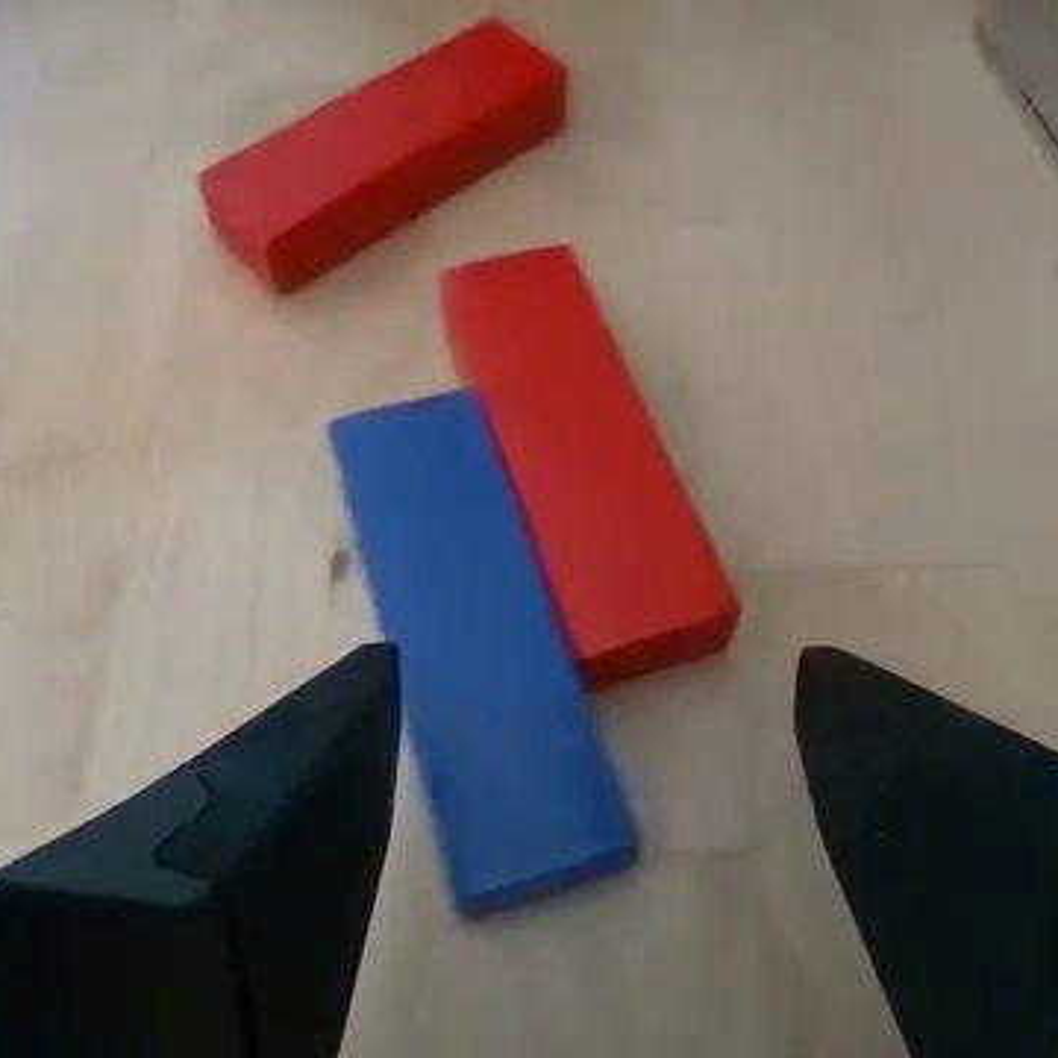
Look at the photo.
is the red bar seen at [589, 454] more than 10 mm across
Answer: yes
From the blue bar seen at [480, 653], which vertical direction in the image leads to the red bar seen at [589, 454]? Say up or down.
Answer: up
